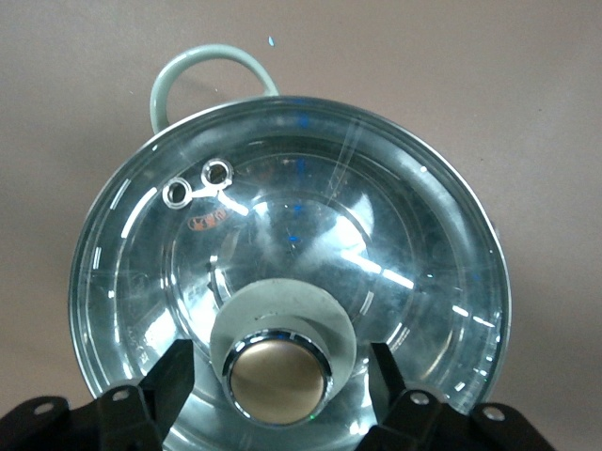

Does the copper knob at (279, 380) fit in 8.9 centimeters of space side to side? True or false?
True.
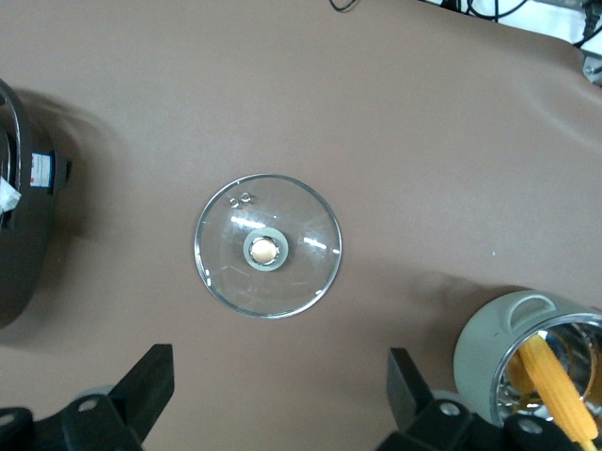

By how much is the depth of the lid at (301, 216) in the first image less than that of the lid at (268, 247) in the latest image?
30.8 centimeters.
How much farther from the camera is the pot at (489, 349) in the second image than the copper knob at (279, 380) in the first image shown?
37.8 centimeters.
